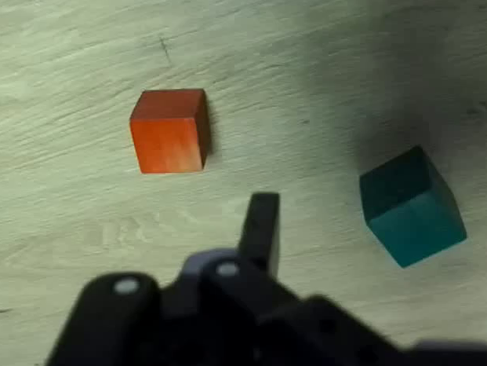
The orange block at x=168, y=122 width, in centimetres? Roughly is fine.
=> Close to 5 cm.
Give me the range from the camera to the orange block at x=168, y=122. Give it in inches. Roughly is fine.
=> I'd say 13 in.
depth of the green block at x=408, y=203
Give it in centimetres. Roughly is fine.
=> Roughly 35 cm from the viewpoint.
